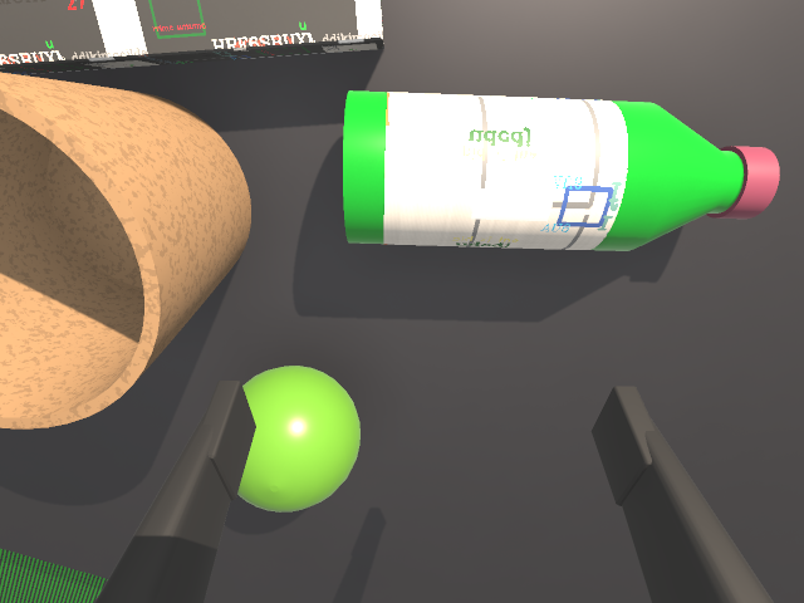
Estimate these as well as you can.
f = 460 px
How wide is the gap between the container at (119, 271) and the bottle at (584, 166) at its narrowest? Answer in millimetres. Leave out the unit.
49
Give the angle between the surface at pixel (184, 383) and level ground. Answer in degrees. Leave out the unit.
0
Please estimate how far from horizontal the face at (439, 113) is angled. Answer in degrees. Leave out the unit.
51
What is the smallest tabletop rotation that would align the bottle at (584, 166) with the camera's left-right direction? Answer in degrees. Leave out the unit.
2
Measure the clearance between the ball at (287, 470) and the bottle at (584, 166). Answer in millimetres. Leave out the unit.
72
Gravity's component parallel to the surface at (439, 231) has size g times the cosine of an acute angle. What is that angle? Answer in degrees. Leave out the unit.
50
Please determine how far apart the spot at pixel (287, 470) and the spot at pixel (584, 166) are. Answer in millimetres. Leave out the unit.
174
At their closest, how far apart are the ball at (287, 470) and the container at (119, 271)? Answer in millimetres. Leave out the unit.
45
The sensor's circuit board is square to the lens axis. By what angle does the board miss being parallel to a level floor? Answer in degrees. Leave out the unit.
23
